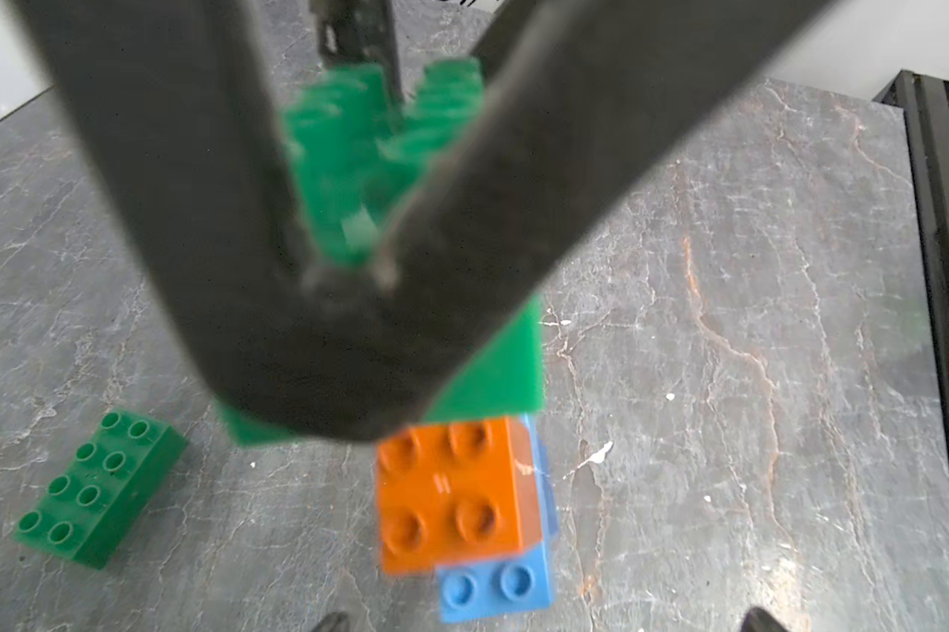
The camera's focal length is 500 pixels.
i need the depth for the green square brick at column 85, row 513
The green square brick at column 85, row 513 sits about 22.5 centimetres away.

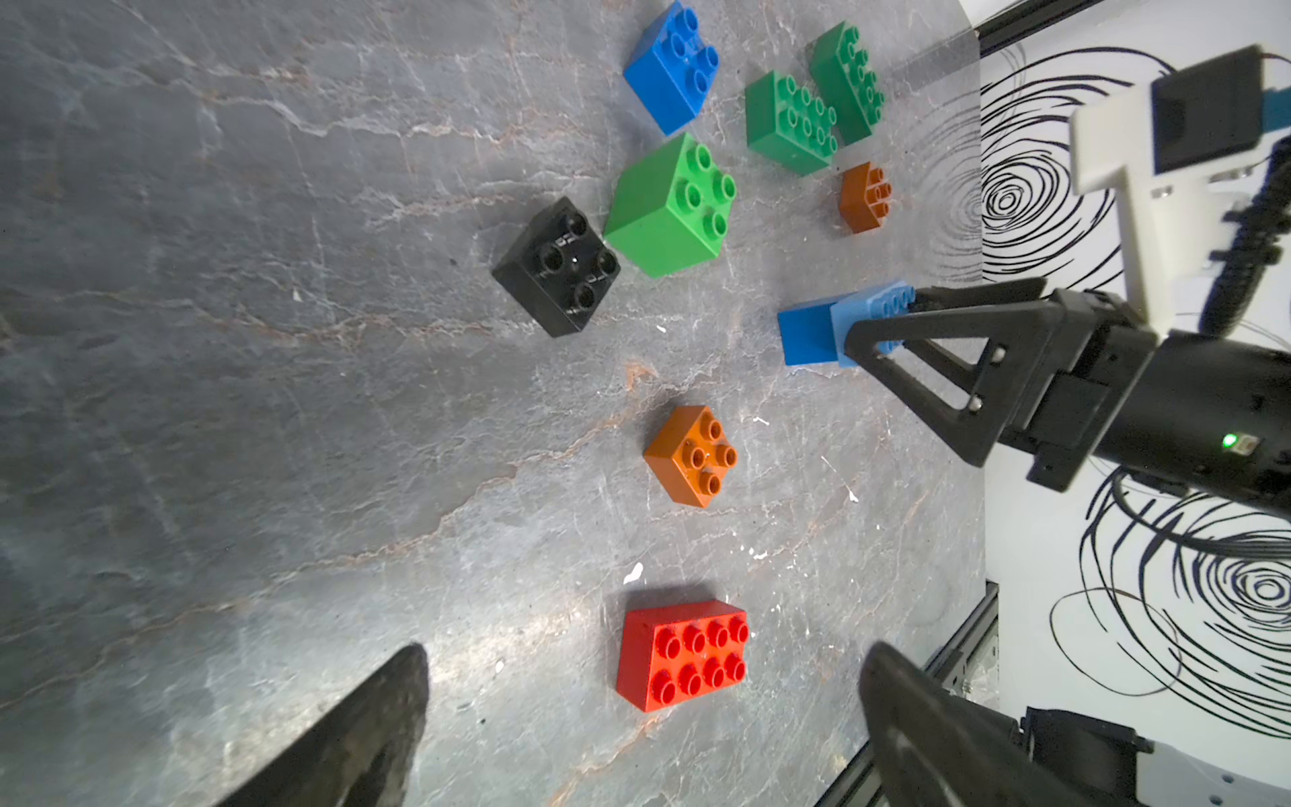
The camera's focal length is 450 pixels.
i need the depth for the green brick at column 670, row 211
The green brick at column 670, row 211 sits about 16.3 centimetres away.

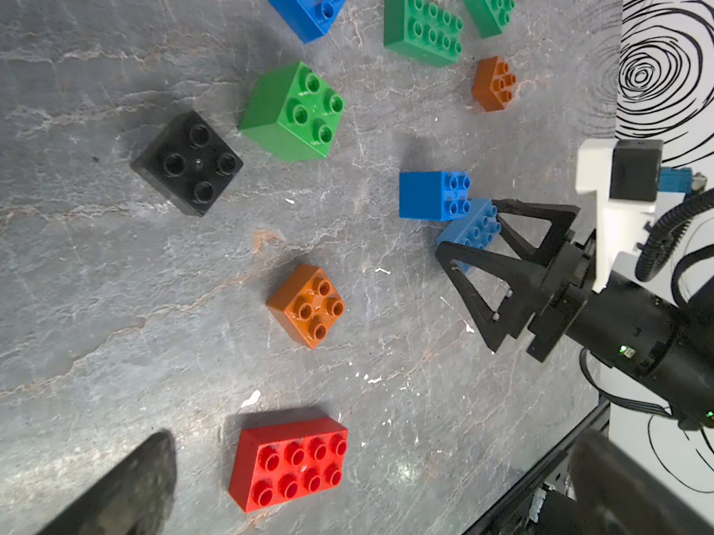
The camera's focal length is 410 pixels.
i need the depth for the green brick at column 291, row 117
The green brick at column 291, row 117 sits about 18.6 centimetres away.

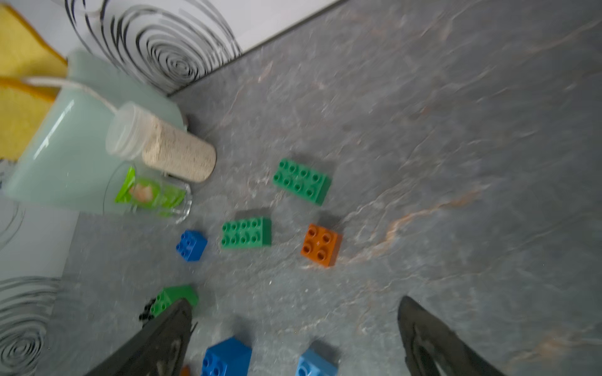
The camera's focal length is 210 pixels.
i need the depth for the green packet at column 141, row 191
The green packet at column 141, row 191 sits about 31.1 centimetres away.

